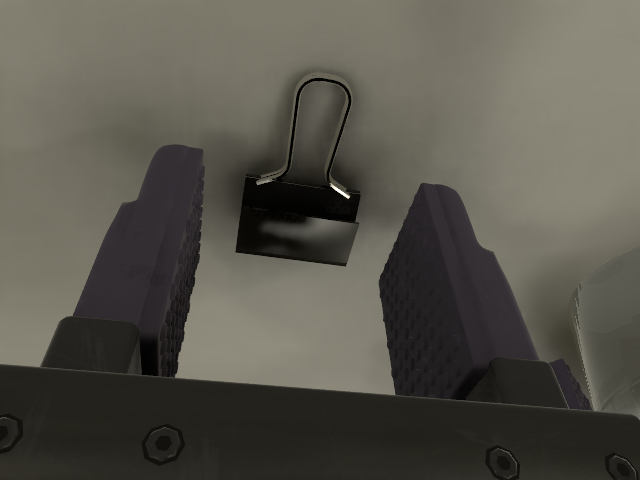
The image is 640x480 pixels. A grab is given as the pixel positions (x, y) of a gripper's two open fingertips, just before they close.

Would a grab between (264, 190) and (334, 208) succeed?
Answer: No

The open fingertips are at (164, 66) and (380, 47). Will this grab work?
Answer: No

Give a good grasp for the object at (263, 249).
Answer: [[196, 177], [394, 219]]

